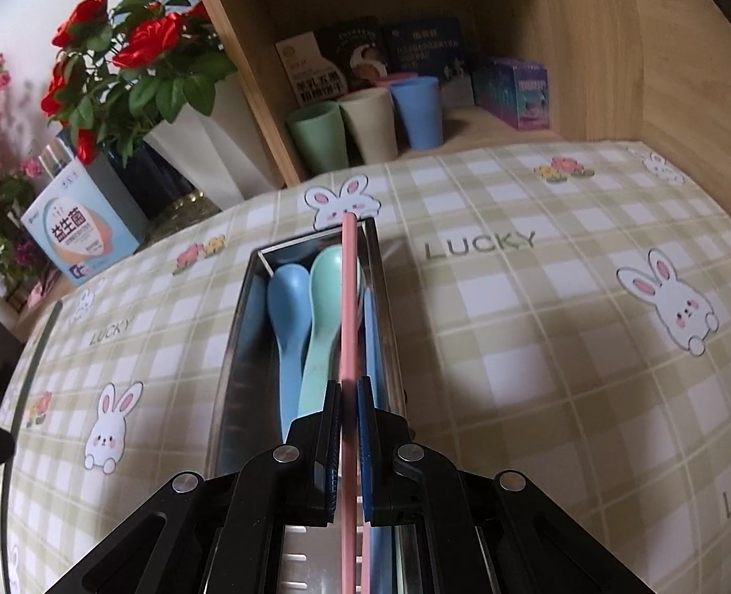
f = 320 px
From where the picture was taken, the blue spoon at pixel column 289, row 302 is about 22 cm away.
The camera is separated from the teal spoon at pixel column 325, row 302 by 20 cm.
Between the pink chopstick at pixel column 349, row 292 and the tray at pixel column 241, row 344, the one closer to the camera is the pink chopstick.
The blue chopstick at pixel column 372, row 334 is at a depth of 16 cm.
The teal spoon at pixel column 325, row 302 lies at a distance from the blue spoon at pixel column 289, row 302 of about 3 cm.
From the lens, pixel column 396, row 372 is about 14 cm away.
